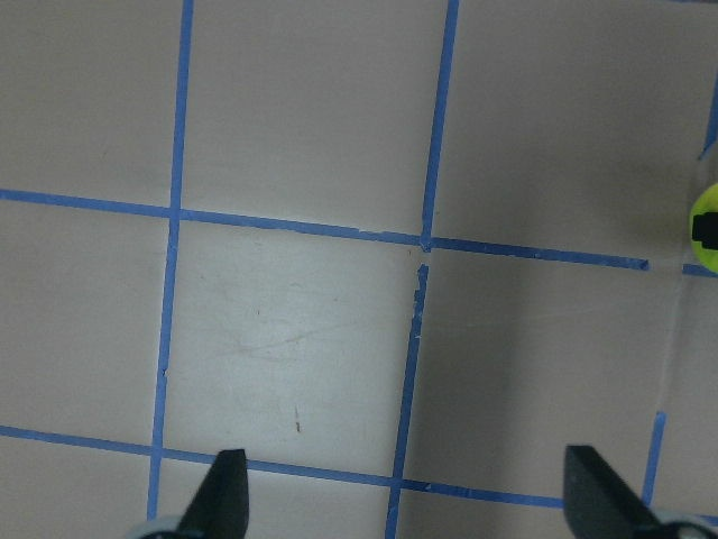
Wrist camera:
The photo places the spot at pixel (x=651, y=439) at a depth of 495 millimeters.
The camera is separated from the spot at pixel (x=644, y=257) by 477 millimeters.
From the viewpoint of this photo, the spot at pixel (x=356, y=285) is 493 millimeters away.
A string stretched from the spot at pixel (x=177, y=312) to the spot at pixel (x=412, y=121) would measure 287 millimeters.
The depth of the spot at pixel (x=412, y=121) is 475 millimeters.
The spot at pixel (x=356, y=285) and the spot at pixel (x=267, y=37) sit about 241 millimeters from each other.
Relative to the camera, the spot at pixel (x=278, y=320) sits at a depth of 501 millimeters.
